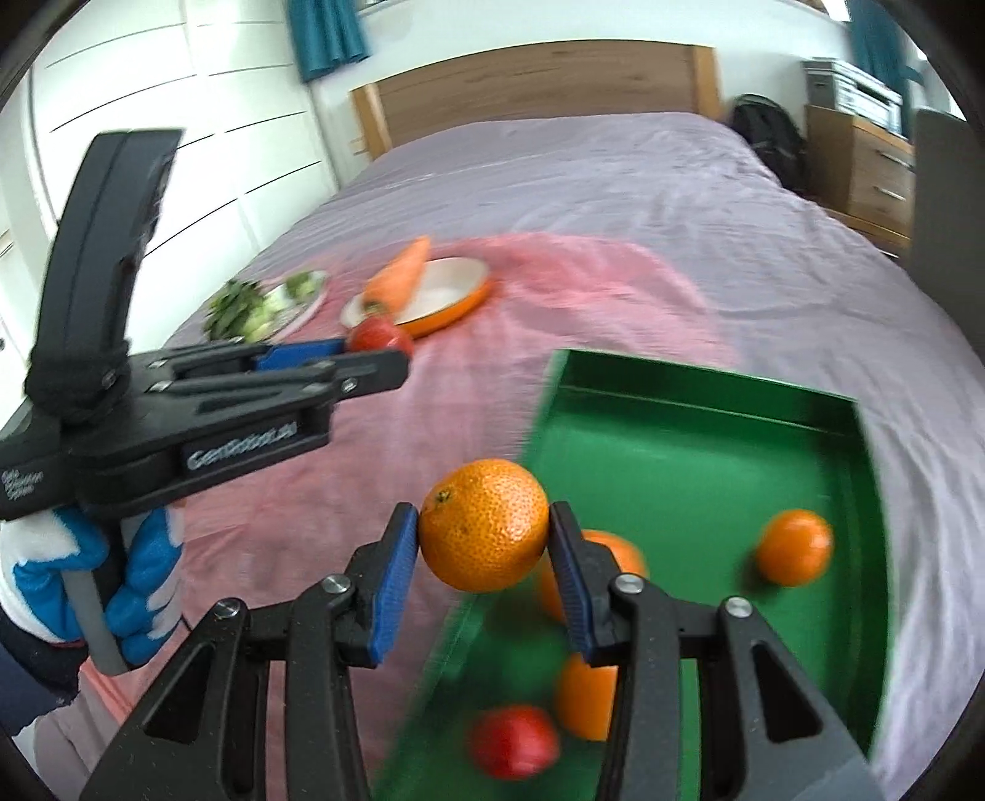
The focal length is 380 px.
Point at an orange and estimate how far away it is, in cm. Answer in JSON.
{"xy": [484, 518], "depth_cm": 10.6}
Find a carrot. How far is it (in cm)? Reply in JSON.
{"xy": [388, 293], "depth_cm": 36.8}
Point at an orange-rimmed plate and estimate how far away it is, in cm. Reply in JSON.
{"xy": [456, 284], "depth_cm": 41.0}
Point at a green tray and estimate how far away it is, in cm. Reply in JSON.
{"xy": [678, 460], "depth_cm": 20.2}
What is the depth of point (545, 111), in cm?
113.2
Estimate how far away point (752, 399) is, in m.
0.20
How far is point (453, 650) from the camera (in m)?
0.14
